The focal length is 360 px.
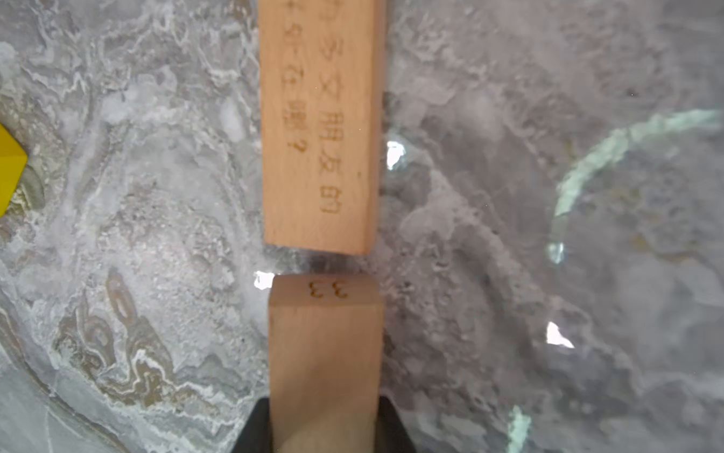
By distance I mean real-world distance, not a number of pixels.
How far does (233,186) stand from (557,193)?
3.08 inches

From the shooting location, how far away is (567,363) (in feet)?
0.299

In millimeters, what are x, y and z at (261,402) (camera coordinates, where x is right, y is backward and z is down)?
(-25, -88, 40)

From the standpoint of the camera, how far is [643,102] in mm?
76

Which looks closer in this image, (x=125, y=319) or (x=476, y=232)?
(x=476, y=232)

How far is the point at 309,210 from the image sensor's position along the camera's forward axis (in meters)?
0.078

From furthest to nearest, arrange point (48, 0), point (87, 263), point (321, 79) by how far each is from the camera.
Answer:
point (87, 263), point (48, 0), point (321, 79)

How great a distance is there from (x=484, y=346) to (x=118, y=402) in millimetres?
130

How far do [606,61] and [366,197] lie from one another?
52 mm

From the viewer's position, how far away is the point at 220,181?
0.097m

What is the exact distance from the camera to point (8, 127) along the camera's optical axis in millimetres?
108

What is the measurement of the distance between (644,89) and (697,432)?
0.070 metres

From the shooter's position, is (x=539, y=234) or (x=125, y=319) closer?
(x=539, y=234)

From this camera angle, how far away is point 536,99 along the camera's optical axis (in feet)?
0.258

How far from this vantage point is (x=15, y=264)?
0.122 metres

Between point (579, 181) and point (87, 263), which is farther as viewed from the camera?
point (87, 263)

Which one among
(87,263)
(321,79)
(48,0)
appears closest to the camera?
(321,79)

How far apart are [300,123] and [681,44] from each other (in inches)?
2.81

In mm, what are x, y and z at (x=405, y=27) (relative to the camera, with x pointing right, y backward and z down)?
(9, -79, -40)

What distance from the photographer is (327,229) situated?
0.258ft

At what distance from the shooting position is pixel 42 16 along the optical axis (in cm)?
9.6

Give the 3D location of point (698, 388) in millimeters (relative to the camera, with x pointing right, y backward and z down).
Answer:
(70, -87, 32)

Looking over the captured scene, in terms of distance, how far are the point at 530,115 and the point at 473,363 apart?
56mm
